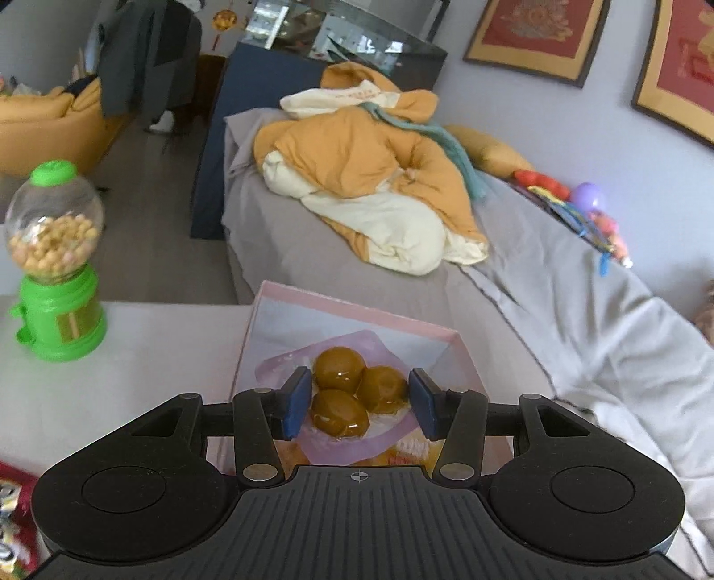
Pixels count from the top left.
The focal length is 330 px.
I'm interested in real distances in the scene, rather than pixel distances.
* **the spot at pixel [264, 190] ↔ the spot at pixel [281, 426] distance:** 954 millimetres
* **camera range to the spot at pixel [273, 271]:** 710 millimetres
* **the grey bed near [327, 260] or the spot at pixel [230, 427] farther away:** the grey bed near [327, 260]
